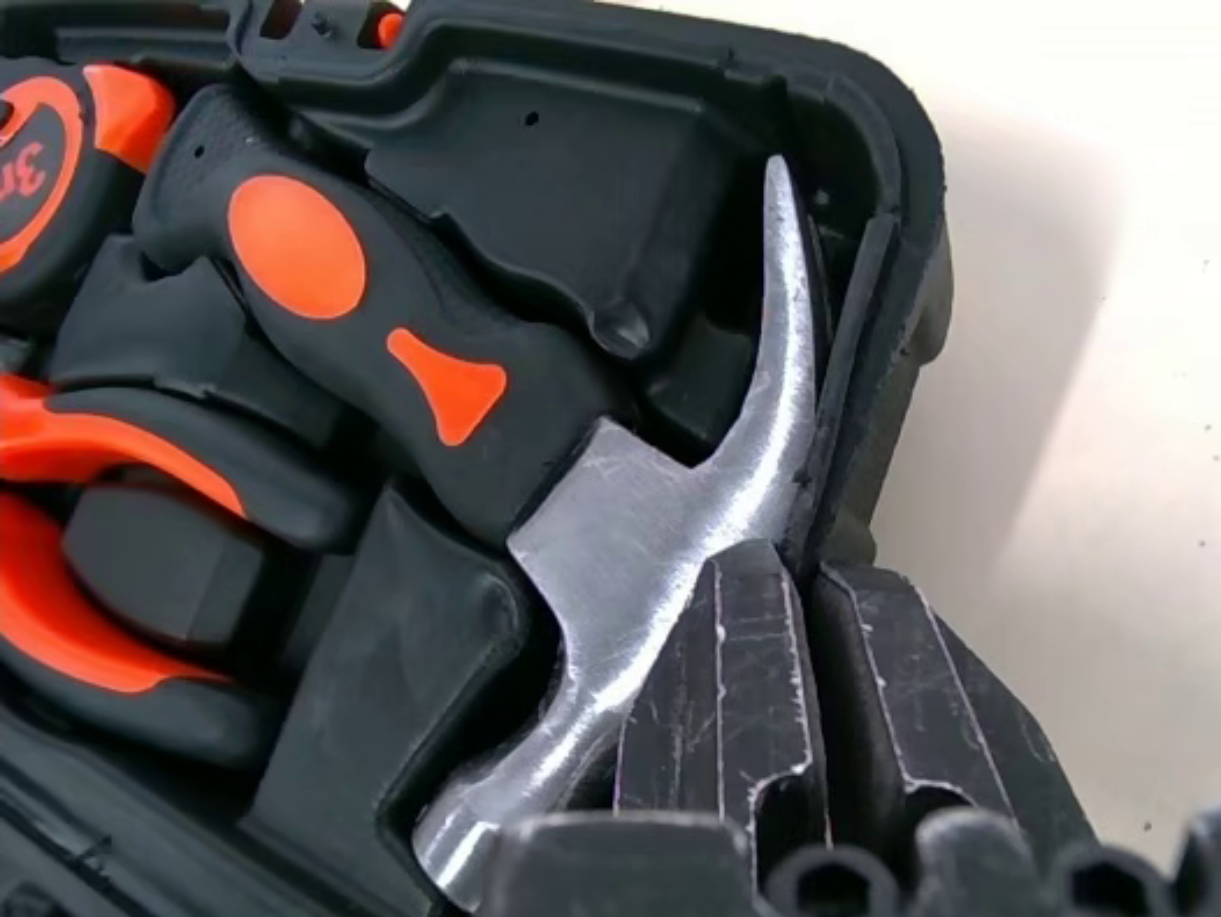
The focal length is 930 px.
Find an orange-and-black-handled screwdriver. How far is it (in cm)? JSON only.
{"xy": [493, 395], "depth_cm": 12.9}
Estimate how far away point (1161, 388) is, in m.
0.136
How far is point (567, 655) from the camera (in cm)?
11.2
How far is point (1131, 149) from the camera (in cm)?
14.7
